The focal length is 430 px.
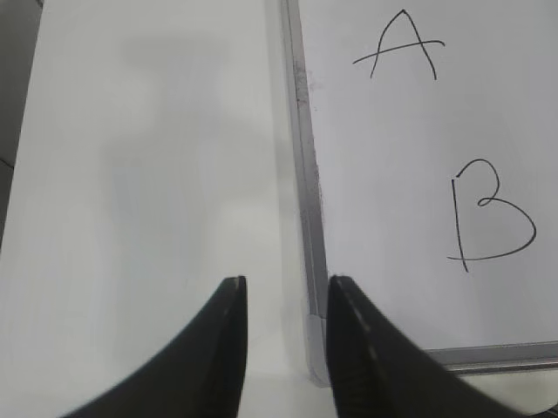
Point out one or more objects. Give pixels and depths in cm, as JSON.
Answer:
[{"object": "blackboard", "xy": [311, 200], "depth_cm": 38.7}, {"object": "white table", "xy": [148, 174], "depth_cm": 40.1}]

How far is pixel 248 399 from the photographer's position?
0.341m

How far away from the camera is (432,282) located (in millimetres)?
363

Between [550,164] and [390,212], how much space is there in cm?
15.2

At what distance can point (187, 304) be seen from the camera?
365 millimetres

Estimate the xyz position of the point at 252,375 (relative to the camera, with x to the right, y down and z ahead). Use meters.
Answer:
(-0.021, 0.146, 0.346)

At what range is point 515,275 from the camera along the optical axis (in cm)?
36.3

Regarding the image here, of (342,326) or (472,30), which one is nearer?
(342,326)

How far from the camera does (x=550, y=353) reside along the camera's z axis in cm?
34.5

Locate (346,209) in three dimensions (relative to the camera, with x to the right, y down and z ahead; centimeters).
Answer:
(6.0, 1.3, 38.3)

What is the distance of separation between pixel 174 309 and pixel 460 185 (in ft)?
0.898

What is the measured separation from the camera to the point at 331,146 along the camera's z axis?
0.402m

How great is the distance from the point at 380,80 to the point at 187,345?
0.385 m

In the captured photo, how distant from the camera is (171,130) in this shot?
0.414 meters

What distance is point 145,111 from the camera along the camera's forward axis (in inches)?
16.56

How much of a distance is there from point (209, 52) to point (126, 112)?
0.338 feet

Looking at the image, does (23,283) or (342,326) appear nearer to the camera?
(342,326)

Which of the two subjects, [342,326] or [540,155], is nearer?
[342,326]
